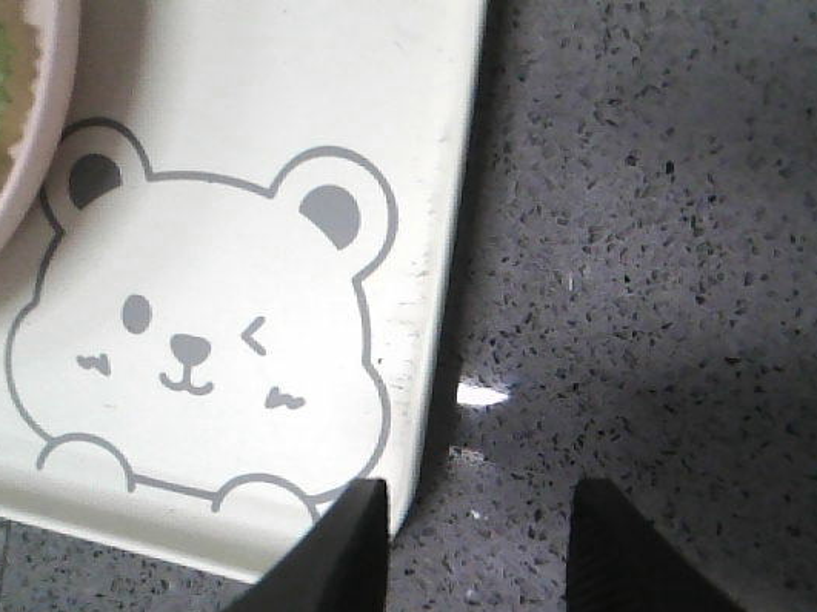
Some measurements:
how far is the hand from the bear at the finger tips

4.7 inches

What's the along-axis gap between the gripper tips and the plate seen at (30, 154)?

3.4 inches

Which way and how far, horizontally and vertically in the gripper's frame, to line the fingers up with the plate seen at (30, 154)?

left 4.2 inches and up 1.9 inches

